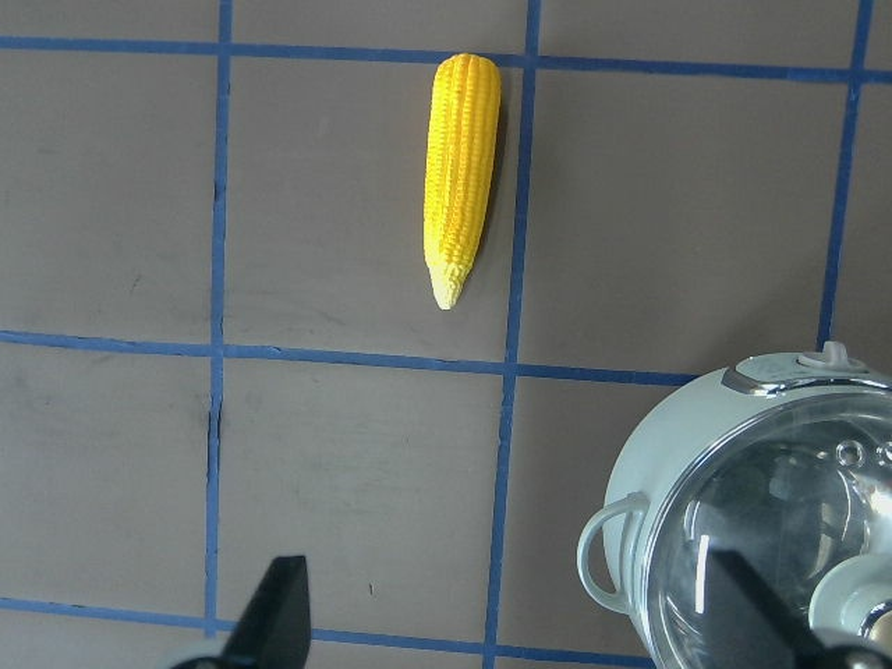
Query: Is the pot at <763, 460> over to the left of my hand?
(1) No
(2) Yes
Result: (1)
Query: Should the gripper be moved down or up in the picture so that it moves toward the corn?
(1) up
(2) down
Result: (1)
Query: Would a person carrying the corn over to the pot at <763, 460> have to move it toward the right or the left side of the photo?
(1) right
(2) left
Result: (1)
